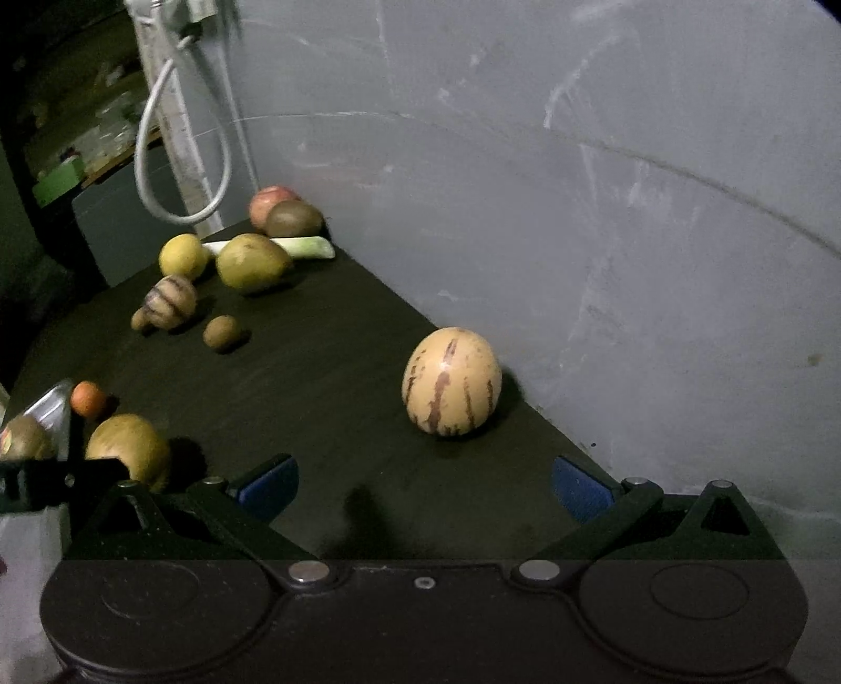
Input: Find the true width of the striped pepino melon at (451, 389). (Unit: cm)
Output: Approximately 4.7 centimeters
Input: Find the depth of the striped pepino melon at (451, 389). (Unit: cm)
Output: Approximately 17.7 centimeters
